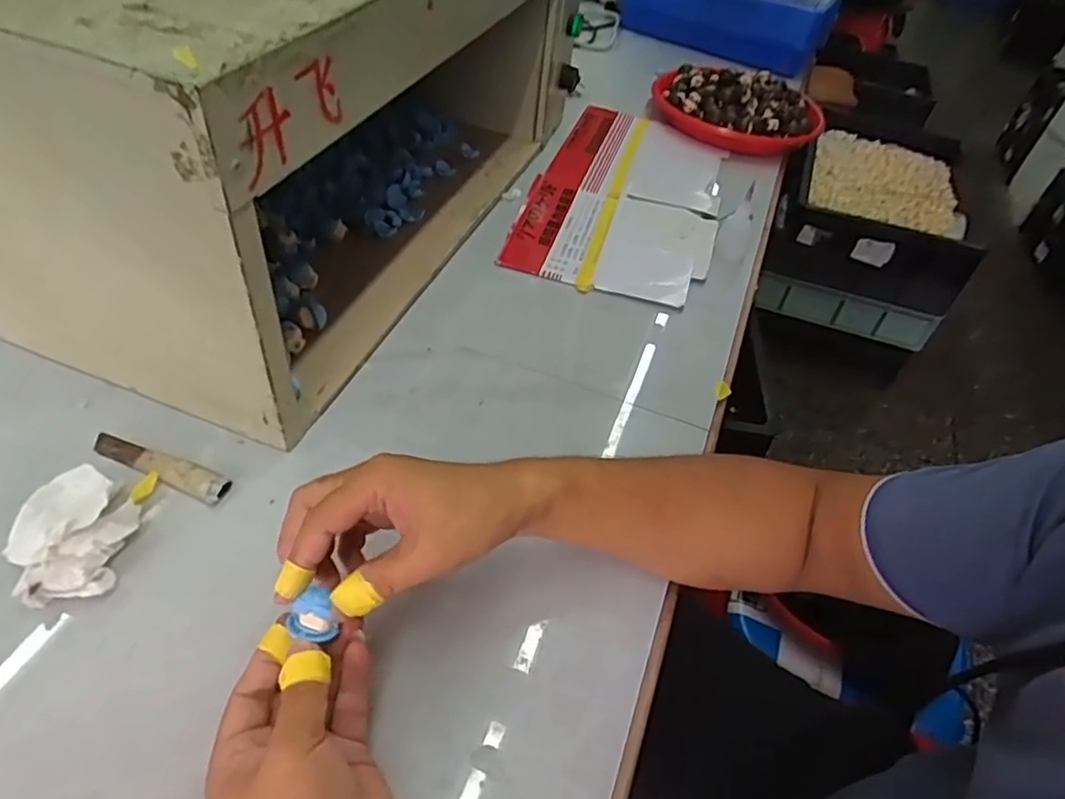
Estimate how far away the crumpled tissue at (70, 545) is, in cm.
43.6
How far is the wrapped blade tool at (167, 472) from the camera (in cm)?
49.8
